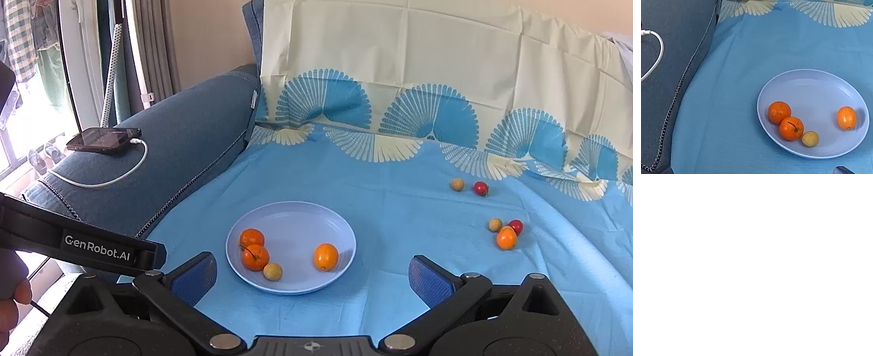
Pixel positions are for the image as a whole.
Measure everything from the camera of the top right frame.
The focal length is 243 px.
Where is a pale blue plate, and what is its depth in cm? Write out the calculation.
Pixel: (814, 80)
Edge pixels: (757, 98), (867, 129)
Span in pixels = sqrt((867 - 757)^2 + (129 - 98)^2) = 114 px
True span: about 19.7 cm
Depth = focal length * true span / span in pixels = 243 * 19.7 / 114 = 42.0 cm
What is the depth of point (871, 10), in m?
0.625
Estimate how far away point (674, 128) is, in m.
0.367
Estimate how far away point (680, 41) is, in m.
0.420
